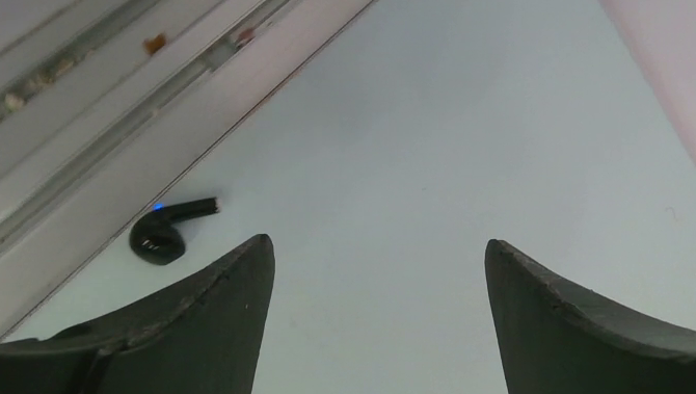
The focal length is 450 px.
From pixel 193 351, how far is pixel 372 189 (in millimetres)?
109

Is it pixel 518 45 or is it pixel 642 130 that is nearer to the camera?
pixel 518 45

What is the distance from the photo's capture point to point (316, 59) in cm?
18.0

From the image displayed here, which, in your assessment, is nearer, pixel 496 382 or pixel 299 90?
pixel 299 90

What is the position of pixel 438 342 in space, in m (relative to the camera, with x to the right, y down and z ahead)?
(0.042, 0.066, 0.200)

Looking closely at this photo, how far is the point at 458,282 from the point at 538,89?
0.105 m

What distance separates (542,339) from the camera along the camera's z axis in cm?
9.3

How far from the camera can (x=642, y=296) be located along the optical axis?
247 mm

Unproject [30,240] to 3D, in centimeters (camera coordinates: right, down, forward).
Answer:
(-10.8, 1.5, 16.1)

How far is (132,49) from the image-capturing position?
20.1 cm

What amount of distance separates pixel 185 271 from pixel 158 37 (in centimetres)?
10.7

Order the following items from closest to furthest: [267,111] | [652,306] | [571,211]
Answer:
[267,111] → [571,211] → [652,306]

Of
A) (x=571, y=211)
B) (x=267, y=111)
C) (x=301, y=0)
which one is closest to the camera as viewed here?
(x=267, y=111)

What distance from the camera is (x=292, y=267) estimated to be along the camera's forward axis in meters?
0.177

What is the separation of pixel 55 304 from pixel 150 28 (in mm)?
121

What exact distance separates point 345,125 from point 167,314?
11.4 centimetres

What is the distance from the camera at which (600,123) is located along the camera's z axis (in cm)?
23.3

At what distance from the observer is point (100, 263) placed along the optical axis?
156 millimetres

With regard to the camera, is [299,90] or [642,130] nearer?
[299,90]

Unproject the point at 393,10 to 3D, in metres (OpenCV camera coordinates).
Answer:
(0.020, -0.080, 0.191)

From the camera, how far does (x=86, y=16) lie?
19.6 centimetres

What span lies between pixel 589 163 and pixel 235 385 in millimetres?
206

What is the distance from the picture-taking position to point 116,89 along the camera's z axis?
17.6 centimetres
